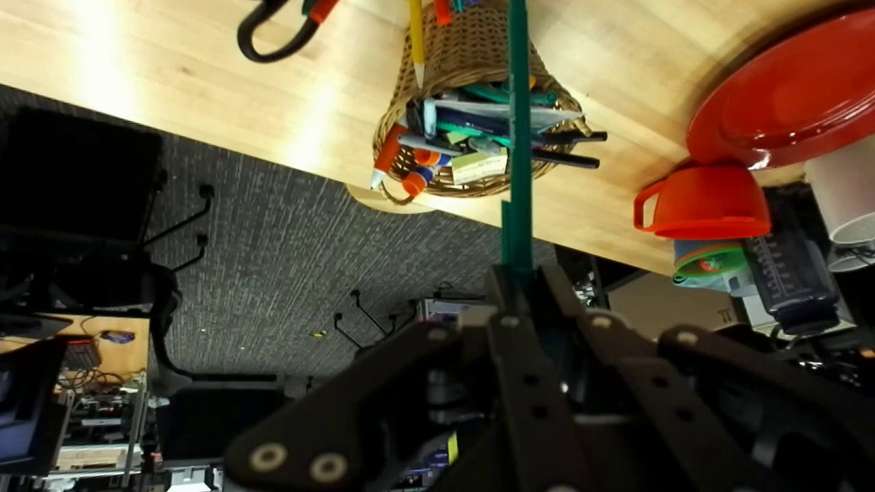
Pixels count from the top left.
The actual distance between the green pen at 521,158 and the red plate at 793,96 is close to 569 millimeters.
Physically, the wide handled red cup at 714,202 is about 169 millimeters in length.
Looking through the camera, the red plate at 793,96 is about 571 millimeters away.
